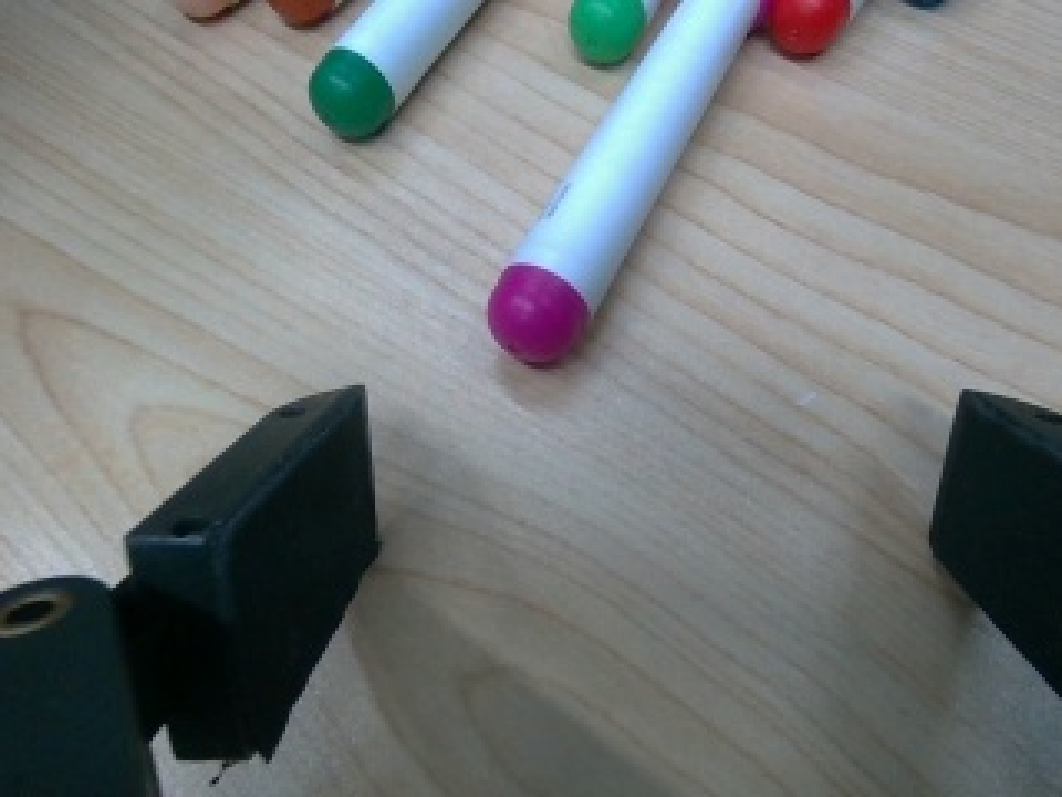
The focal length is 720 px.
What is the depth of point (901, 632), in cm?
9.7
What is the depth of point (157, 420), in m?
0.113
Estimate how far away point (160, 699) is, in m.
0.062
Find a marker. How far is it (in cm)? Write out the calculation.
Pixel: (545, 297)
Edges: (585, 147), (659, 192)
Size in the image = √((659 - 585)² + (192 - 147)²) = 87 px
Physical size ≈ 1.4 cm
Depth = focal length · physical size / size in the image = 720 · 1.4 / 87 = 11.6 cm
